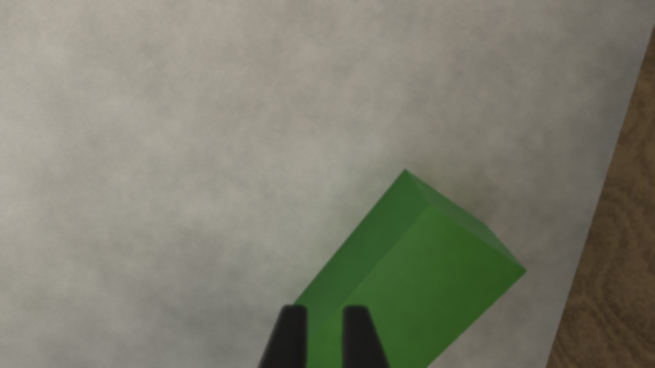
(1) Which way should you move, and how far in each direction, so you point directly at the point at column 631, row 177? Reply in plain English.
Solution: 12.1 cm right and 1.0 cm up in the gripper's own frame.
(2) wrist cam: the point at column 95, row 5 above or below the jaws' center line, how far
Tell me briefly.
Solution: Looks like 7.2 cm up.
(3) Is the block located at the right of the gripper, in this picture? (Y/N)
Solution: Y
(4) How deep is the block relative to the fingertips, in the gripper's pointing direction? Tell me briefly.
Solution: About 4.6 cm, forward only.
(5) Determine the axial distance between the fingertips and the point at column 318, row 293. Tell me briefly.
Solution: About 6.4 cm, forward only.
